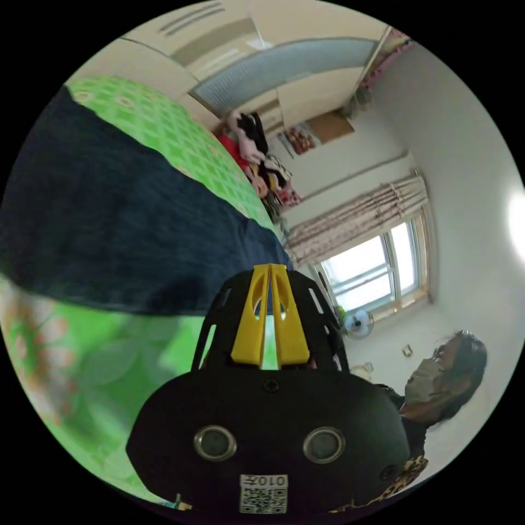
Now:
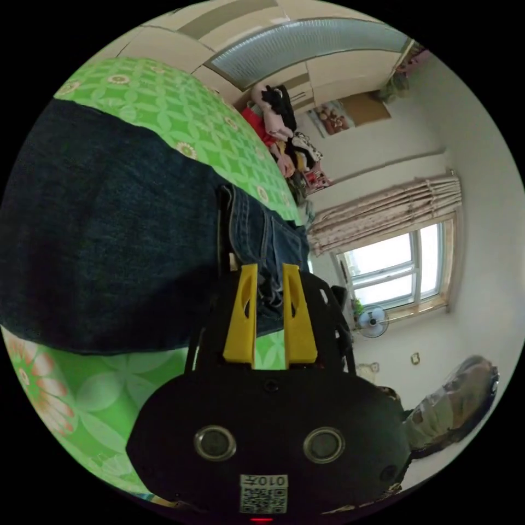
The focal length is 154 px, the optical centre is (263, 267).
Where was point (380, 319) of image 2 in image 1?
[365, 321]
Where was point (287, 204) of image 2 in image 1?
[264, 221]
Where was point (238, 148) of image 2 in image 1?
[220, 172]
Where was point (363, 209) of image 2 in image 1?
[334, 220]
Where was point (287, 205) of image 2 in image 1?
[265, 222]
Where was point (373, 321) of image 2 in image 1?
[359, 323]
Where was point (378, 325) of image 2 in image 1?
[364, 326]
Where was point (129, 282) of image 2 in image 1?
[154, 255]
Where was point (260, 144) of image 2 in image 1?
[236, 168]
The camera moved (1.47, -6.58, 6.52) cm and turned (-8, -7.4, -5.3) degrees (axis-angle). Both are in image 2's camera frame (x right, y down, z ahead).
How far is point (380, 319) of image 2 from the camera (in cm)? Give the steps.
In image 1: (365, 321)
Lens distortion: too large to triangulate
Depth: about 182.7 cm
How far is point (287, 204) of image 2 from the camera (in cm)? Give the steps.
In image 1: (264, 221)
Lens distortion: small
Without the rotation = (264, 221) rotated by (8, 7.4, 5.3) degrees = (290, 197)
Shift in y = 197 - 204 = -7 px, too small to triangulate
Depth: about 65.3 cm
